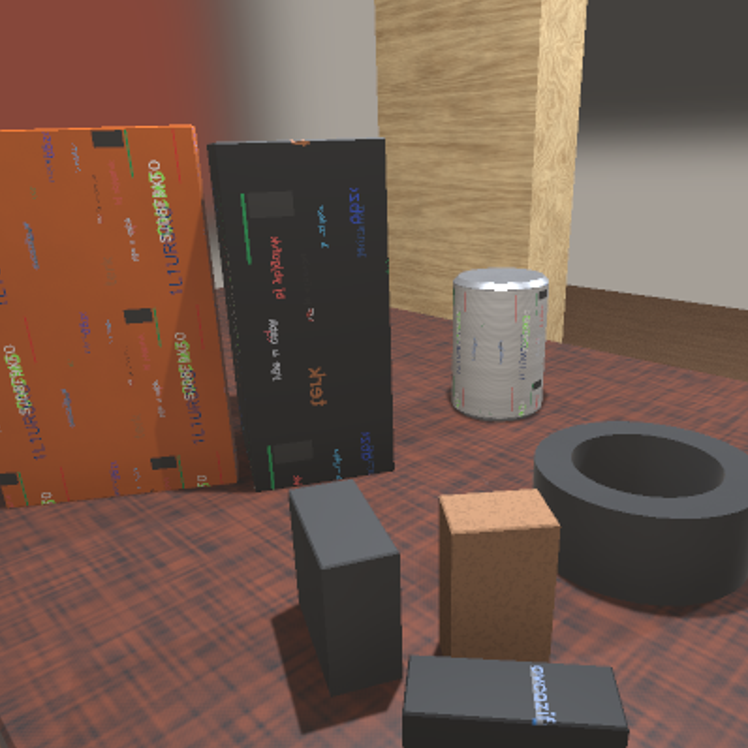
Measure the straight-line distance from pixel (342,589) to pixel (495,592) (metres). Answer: Around 0.059 m.
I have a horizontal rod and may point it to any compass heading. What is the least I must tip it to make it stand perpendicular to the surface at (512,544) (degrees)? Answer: Around 0°.
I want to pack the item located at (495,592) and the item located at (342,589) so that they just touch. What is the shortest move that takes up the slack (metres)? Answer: Around 0.019 m.
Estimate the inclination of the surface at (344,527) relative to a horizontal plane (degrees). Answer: Around 0°.
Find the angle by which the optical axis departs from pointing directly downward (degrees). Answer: Around 72°.
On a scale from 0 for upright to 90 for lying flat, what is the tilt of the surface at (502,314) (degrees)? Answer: Around 0°.
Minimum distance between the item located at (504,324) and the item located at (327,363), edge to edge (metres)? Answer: Around 0.079 m.
